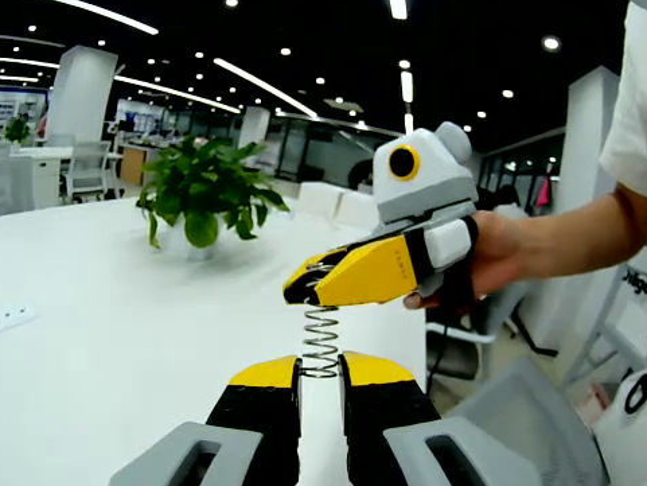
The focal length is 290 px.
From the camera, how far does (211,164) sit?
579 millimetres

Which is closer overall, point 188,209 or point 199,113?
point 188,209

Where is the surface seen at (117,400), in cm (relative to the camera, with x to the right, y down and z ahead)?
(-24.1, 19.4, 23.4)

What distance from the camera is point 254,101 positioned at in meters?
5.54

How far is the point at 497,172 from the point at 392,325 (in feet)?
19.87

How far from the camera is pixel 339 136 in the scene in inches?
218.13

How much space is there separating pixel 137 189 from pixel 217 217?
13.534 feet

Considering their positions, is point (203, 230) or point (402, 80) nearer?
point (203, 230)

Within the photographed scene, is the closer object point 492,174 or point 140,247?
point 140,247

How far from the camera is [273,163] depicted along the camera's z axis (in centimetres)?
572.5

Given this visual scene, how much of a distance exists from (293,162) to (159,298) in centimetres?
555.5

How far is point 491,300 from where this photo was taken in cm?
92.3

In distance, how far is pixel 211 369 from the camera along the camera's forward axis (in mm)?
349

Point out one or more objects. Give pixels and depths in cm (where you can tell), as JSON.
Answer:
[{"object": "potted plant", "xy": [202, 195], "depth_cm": 55.1}, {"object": "spring", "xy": [320, 337]}, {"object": "white table", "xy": [75, 300], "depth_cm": 35.4}]

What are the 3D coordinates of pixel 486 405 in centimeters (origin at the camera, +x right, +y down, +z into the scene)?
(19.6, 19.9, 26.1)

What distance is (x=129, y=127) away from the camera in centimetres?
495.1

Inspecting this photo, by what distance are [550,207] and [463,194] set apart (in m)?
2.90

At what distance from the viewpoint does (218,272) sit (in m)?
0.64
